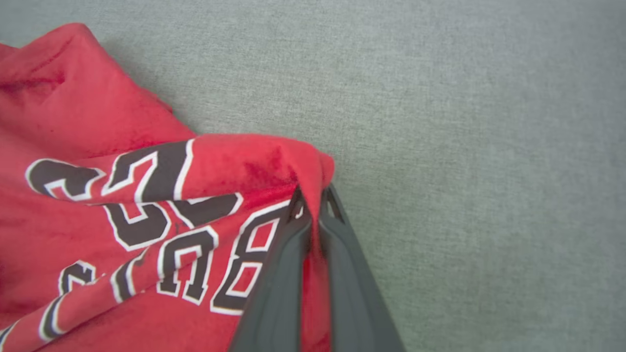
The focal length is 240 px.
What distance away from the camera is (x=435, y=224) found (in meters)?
0.135

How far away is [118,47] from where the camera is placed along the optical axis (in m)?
0.185

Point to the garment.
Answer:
(122, 205)

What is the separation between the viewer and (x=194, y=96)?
0.165m

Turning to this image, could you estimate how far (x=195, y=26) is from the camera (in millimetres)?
185

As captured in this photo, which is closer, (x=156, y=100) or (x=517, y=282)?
(x=517, y=282)

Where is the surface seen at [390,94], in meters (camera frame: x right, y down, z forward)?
(0.052, -0.052, 0.156)

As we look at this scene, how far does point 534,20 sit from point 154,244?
0.302m

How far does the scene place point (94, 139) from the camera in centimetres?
14.4

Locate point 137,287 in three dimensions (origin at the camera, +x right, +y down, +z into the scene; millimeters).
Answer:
(-94, 62, 126)

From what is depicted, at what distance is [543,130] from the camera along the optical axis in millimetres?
145

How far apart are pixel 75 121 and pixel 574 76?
0.334 meters

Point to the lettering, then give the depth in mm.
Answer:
(195, 264), 132 mm

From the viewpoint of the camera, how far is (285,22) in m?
0.180

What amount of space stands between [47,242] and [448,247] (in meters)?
0.239

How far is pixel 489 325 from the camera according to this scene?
122 millimetres

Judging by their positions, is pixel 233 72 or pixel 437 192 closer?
pixel 437 192

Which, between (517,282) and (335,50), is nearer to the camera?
(517,282)

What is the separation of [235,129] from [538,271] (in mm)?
197
